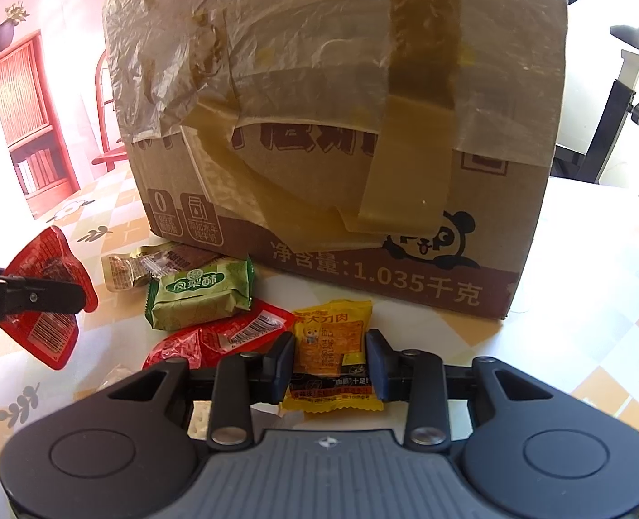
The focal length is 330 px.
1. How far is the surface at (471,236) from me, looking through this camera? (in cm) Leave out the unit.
15.0
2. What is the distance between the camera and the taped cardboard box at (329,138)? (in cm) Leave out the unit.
15.3
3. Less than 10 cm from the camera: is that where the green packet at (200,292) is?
no
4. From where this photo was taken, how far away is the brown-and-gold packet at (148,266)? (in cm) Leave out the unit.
23.7
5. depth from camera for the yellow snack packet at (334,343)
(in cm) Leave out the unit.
13.9
